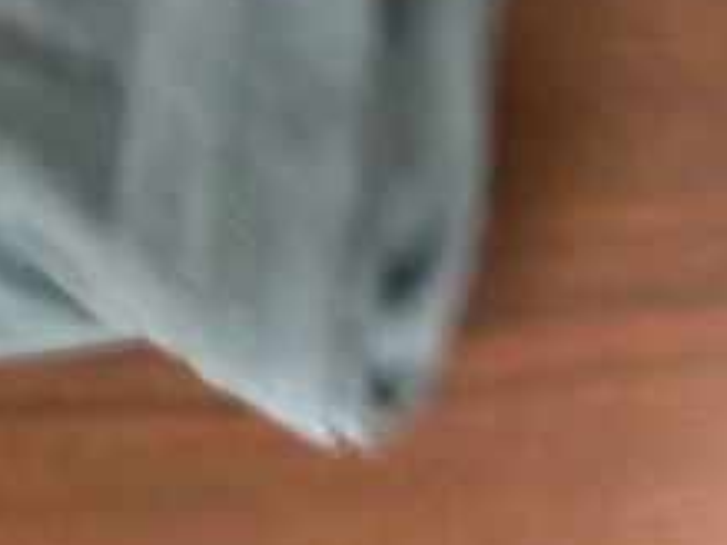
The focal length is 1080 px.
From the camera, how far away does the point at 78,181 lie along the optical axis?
16.2cm

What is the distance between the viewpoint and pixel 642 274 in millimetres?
153

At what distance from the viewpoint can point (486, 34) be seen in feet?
0.500

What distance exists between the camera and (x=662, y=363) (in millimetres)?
154

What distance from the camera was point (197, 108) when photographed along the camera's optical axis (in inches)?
6.23

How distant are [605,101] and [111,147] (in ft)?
0.236

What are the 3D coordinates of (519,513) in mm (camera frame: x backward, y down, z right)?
(-161, 37, 24)

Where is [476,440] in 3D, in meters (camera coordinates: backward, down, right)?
(-0.161, 0.025, 0.017)

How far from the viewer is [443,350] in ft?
0.525

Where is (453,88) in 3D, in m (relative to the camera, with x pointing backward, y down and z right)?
(-0.153, -0.026, 0.013)

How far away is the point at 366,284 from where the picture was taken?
0.515 feet

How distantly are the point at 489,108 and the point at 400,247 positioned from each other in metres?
0.024

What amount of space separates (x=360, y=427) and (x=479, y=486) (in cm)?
2.1

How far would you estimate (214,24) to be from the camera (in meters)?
0.157

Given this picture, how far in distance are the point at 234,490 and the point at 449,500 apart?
34mm

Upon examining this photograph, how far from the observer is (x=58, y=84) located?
0.539 feet

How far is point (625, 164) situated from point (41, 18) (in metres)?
0.088
